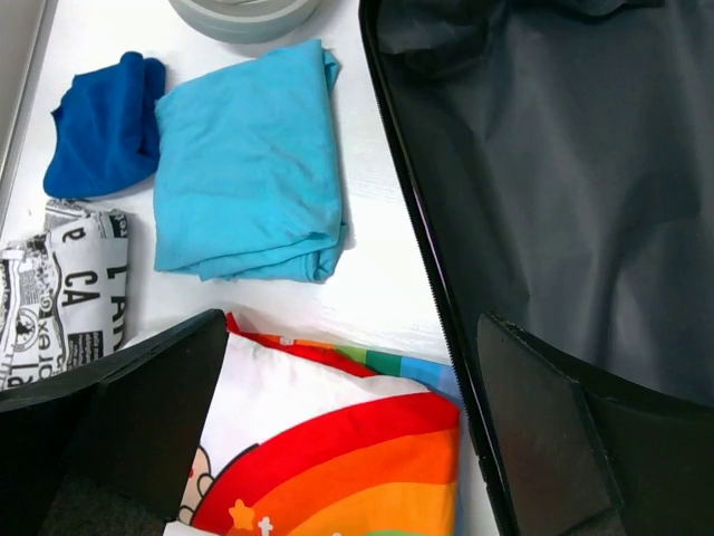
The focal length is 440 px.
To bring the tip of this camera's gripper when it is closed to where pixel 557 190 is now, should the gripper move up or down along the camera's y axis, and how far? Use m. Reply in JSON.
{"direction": "up", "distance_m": 0.074}

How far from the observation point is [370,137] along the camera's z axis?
41.6 cm

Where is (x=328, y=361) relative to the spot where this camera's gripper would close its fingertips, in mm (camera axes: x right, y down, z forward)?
(-27, 64, 228)

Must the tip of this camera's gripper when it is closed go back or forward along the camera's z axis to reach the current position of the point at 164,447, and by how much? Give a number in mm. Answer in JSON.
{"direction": "back", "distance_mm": 44}

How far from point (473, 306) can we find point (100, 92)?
48.7 cm

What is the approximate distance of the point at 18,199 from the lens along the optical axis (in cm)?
58.5

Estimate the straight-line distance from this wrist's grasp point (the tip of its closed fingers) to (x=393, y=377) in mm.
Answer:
215

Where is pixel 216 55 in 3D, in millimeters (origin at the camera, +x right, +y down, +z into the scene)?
(-169, -236, 490)

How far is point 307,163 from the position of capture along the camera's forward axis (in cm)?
41.6

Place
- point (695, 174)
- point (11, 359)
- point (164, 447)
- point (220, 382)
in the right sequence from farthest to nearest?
point (11, 359)
point (220, 382)
point (695, 174)
point (164, 447)

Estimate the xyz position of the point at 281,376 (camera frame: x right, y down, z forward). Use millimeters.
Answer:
(-73, 96, 376)

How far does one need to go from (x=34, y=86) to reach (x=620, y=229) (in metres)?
0.74

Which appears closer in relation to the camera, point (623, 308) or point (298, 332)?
point (623, 308)

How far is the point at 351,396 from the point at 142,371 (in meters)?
0.27

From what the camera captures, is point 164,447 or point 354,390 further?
point 354,390

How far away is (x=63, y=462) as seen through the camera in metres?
0.07

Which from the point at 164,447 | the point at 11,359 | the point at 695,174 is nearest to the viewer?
the point at 164,447

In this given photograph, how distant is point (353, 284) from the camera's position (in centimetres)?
40.6

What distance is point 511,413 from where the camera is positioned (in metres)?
0.11

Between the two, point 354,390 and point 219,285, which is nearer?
point 354,390

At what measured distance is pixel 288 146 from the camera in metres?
0.42

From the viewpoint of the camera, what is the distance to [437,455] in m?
0.33

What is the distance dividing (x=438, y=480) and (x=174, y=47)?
53.8 centimetres

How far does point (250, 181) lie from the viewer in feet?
1.43

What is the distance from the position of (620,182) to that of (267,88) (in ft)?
1.09

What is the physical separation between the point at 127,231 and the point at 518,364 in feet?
1.69

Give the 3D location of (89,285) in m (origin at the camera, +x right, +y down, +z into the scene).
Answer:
(-0.289, 0.021, 0.452)
